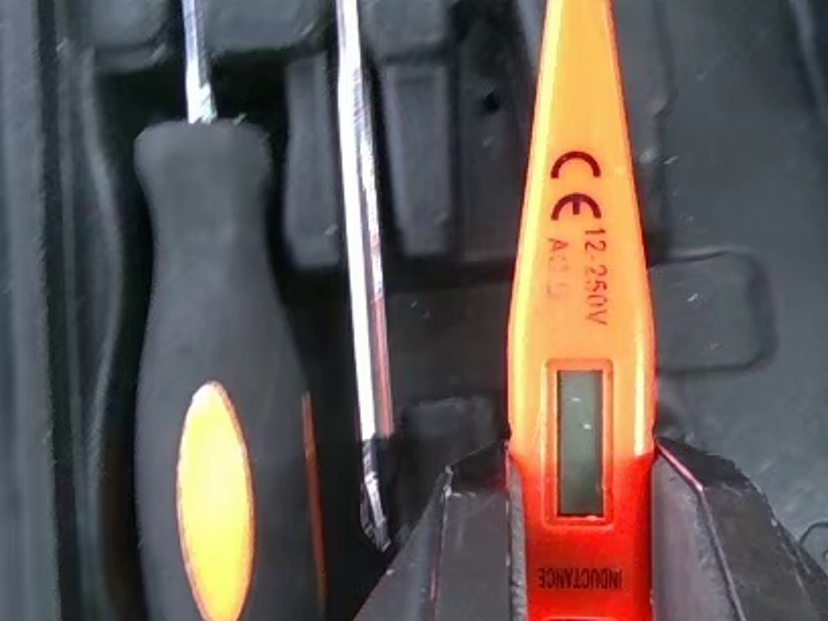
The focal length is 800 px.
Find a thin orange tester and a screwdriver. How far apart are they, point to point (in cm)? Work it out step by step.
Thin orange tester: at (582, 342), depth ≈ 9.0 cm
Screwdriver: at (229, 543), depth ≈ 10.1 cm
Offset in the image plane ≈ 5.0 cm
Depth offset = 10.1 - 9.0 = 1.1 cm
Total distance = sqrt(offset in the image plane^2 + depth offset^2) = sqrt(5.0^2 + 1.1^2) = 5.1 cm
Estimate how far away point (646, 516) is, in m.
0.092
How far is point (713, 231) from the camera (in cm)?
13.0
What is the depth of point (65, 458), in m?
0.103
